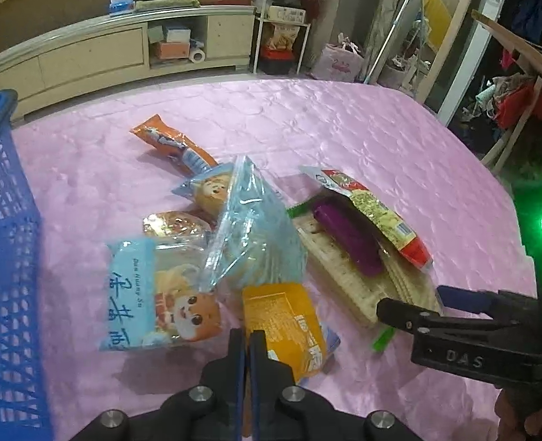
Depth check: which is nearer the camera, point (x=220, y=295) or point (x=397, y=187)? The nearer one is point (x=220, y=295).
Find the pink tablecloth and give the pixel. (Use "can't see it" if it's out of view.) (x=334, y=135)
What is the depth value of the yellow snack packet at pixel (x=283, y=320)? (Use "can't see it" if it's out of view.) The camera is 13.8cm from the yellow snack packet at pixel (x=283, y=320).
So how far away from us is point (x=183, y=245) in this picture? Point (x=183, y=245) sits about 17.6cm away.
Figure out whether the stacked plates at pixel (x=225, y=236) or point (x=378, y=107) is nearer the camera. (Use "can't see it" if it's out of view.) can't see it
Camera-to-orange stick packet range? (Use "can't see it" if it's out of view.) The camera is 25.4cm from the orange stick packet.
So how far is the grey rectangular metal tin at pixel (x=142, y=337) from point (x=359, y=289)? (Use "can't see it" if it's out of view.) can't see it
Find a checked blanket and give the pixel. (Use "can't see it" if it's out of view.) can't see it
